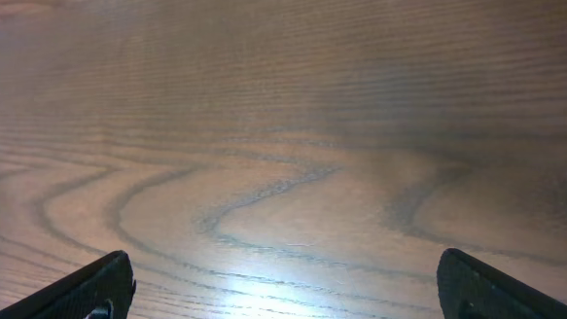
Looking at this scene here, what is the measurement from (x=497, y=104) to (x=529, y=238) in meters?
0.080

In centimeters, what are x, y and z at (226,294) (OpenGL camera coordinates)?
(-4.2, -9.9, -23.1)

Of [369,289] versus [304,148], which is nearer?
[369,289]

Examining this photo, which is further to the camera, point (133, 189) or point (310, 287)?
point (133, 189)

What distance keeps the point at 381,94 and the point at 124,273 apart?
185 millimetres

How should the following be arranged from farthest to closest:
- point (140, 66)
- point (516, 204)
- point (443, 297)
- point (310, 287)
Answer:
1. point (140, 66)
2. point (310, 287)
3. point (516, 204)
4. point (443, 297)

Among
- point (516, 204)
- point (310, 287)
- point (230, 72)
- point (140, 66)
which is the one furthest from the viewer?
point (140, 66)

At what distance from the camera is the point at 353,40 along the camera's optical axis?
227 millimetres

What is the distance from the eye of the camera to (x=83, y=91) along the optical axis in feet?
1.007

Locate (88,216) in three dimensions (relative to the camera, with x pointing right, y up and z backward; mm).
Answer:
(-177, -52, -283)

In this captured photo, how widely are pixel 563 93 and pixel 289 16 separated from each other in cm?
18.6

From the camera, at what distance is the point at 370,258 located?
0.204 meters

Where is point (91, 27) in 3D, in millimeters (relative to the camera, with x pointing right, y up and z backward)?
(-195, 134, -316)

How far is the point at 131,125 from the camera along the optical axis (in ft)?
0.923

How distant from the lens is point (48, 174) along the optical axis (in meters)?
0.306

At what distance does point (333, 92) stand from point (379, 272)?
12.5cm

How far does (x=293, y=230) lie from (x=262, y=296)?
5.1 cm

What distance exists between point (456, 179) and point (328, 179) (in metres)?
0.080

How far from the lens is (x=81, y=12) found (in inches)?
12.79

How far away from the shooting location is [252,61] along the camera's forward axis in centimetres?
25.1

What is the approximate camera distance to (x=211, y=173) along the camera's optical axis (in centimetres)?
24.9

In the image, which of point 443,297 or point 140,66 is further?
point 140,66

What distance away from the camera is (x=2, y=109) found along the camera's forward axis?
342 mm
